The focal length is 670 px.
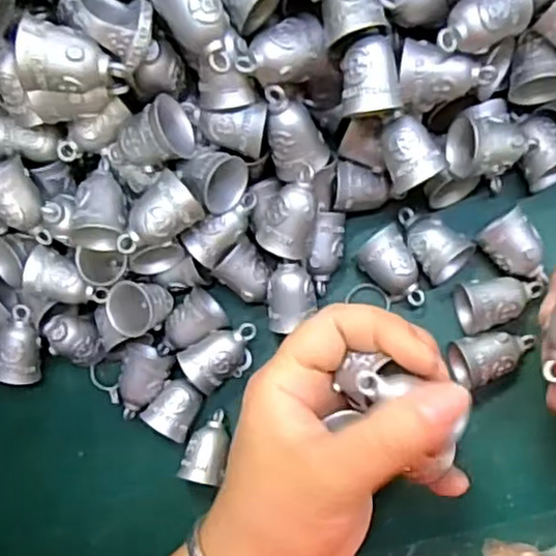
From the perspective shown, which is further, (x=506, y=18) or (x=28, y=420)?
(x=28, y=420)

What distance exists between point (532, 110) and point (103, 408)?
0.806ft

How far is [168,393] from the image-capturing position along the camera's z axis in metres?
0.319

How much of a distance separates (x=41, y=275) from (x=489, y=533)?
0.243 meters

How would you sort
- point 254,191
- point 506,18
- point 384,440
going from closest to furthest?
point 384,440, point 506,18, point 254,191

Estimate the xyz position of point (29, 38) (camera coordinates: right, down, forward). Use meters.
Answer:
(-0.087, -0.080, 0.258)

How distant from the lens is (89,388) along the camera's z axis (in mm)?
337

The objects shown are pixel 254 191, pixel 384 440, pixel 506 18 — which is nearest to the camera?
pixel 384 440

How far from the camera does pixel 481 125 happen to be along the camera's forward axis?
0.292 meters

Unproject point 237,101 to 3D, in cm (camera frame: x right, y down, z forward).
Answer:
(-1.6, -6.8, 29.5)

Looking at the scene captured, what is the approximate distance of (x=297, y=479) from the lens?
21.3 cm

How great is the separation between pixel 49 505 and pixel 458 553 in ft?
0.698

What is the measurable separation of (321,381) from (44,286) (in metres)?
0.147

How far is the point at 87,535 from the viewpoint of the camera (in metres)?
0.327

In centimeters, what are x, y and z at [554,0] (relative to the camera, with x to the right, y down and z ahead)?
(10.6, -10.1, 28.3)

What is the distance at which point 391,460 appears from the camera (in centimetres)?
20.7

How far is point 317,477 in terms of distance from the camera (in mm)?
210

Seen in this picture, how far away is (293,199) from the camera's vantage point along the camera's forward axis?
0.979 feet

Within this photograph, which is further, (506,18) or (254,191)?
(254,191)

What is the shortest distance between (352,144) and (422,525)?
17.9cm

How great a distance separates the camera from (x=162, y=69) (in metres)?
0.290

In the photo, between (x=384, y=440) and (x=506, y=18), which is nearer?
(x=384, y=440)

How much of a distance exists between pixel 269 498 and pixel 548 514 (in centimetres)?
15.7
